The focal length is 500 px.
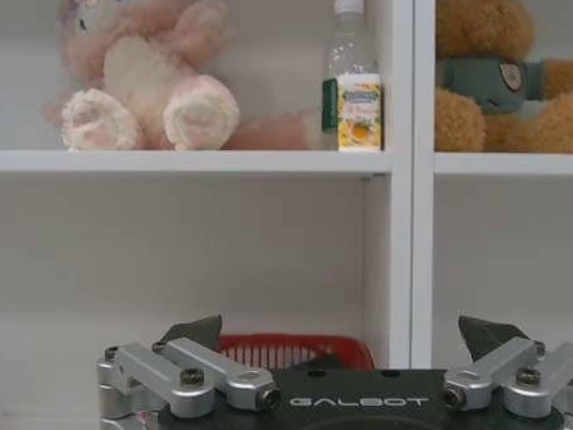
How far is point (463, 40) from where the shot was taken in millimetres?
579

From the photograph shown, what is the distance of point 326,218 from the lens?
0.69 metres

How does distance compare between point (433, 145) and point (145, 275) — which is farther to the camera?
point (145, 275)

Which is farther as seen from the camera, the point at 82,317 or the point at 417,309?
the point at 82,317

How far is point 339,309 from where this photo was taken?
0.69 meters

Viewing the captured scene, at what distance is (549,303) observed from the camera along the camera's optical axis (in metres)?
0.68

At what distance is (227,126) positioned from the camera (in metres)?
0.50

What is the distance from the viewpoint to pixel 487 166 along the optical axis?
44.0 cm

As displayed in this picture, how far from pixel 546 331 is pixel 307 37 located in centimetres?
52.8

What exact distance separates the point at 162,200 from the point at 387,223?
35.3 centimetres

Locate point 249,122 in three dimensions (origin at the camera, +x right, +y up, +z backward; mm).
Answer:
(-46, 117, -641)

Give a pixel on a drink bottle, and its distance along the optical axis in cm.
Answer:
[351, 78], 49.0 cm

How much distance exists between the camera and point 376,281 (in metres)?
0.55

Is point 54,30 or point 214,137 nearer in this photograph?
point 214,137

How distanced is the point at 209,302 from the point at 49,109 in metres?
0.32

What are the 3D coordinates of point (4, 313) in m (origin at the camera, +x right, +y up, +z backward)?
(-0.389, -0.137, -0.715)

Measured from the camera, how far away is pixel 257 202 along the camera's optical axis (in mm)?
691

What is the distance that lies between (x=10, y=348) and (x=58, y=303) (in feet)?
0.30
